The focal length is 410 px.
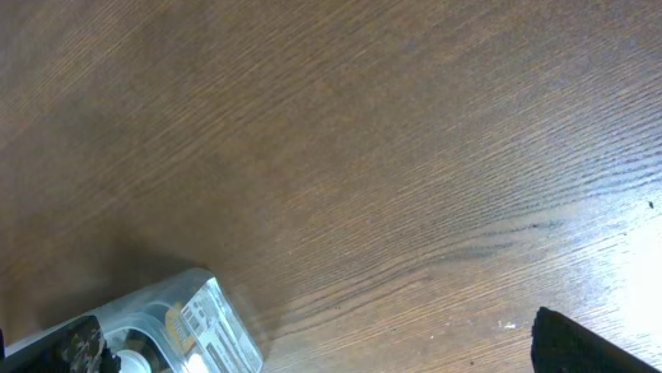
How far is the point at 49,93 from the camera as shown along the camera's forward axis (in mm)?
328

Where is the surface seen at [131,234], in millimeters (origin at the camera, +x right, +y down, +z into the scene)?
(-176, 43, 352)

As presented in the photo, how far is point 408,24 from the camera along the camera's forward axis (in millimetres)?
271

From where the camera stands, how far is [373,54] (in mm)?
280

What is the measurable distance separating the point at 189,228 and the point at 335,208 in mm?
127

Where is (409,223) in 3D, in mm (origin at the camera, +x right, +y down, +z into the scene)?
(57, 27, 308)

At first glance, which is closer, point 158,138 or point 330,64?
point 330,64

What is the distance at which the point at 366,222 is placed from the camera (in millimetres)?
313

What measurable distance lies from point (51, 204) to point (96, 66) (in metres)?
0.138

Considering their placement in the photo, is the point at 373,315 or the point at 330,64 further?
the point at 373,315

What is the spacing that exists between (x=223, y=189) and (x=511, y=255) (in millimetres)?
220

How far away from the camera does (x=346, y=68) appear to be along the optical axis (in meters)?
0.285

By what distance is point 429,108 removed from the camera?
284 mm

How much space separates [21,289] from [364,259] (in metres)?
0.350

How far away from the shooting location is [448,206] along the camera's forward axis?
0.984ft

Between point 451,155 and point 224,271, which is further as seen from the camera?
point 224,271

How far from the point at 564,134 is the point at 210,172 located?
0.824 ft

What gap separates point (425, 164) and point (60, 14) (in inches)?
11.95

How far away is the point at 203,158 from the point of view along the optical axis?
320 millimetres

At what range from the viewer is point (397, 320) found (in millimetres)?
331

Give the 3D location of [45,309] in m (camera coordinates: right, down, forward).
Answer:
(-0.289, 0.125, 0.395)

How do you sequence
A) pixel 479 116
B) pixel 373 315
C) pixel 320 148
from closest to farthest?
pixel 479 116
pixel 320 148
pixel 373 315

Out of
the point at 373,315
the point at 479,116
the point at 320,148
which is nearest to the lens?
the point at 479,116
